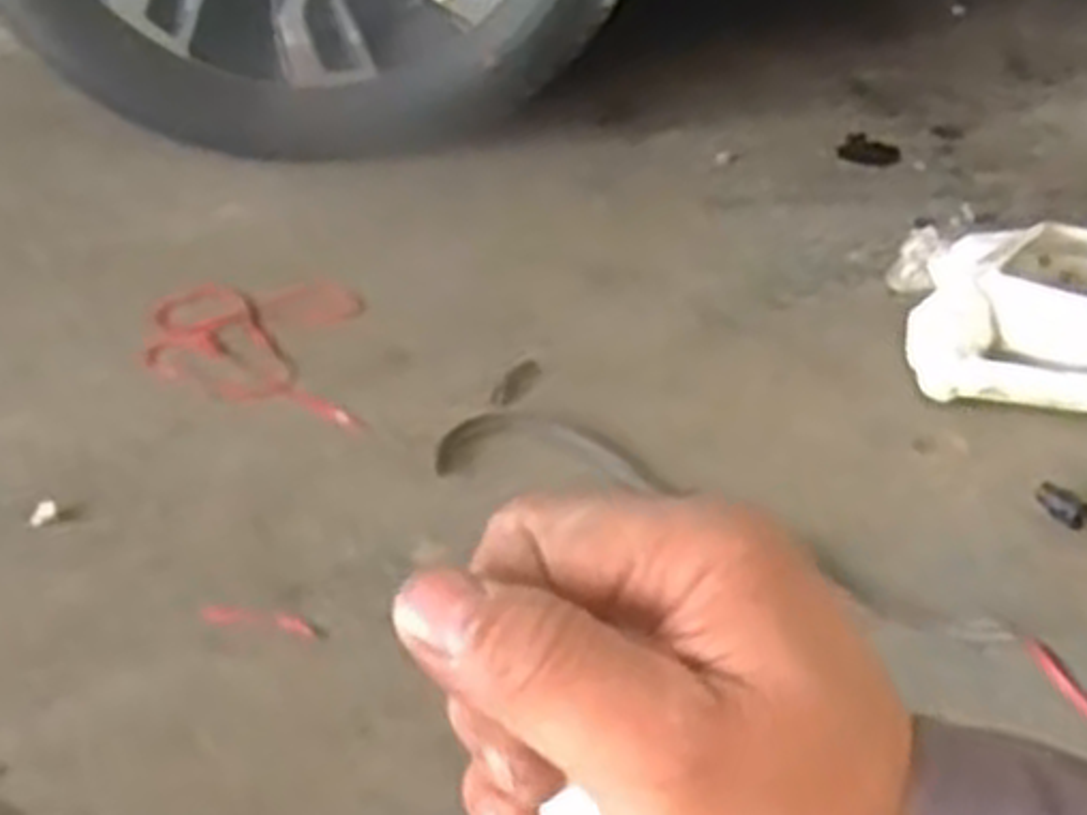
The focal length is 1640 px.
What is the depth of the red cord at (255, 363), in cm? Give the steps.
Edge pixels: (145, 364), (355, 416)
Actual size ≈ 17.7 cm
Size in the image = √((355 − 145)² + (416 − 364)²) = 216 px
Distance from the camera = focal length × actual size ÷ size in the image = 1640 × 17.7 ÷ 216 = 134.4 cm
